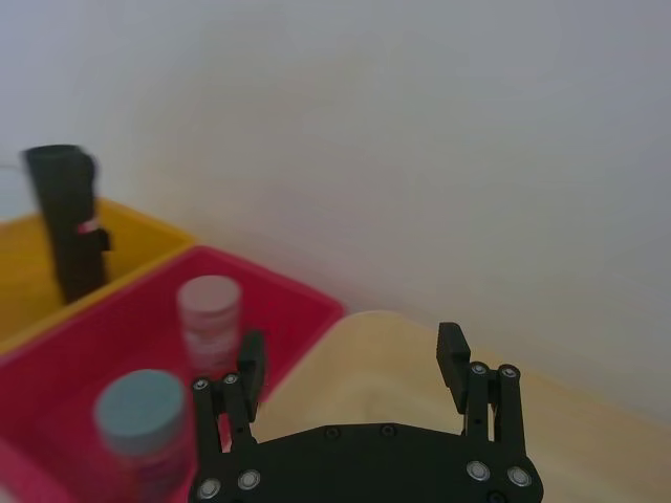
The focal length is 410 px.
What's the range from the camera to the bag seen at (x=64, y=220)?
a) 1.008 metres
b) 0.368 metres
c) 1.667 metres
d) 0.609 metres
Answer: b) 0.368 metres
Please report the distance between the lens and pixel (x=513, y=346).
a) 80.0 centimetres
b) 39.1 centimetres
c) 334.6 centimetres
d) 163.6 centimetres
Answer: b) 39.1 centimetres
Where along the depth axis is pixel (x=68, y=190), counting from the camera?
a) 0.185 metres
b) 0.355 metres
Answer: b) 0.355 metres
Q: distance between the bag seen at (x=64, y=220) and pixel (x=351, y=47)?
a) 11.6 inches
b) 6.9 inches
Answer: a) 11.6 inches
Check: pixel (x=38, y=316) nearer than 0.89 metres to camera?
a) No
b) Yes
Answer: b) Yes
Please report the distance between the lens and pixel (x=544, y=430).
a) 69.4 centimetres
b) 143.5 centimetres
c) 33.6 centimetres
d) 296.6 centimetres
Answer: c) 33.6 centimetres
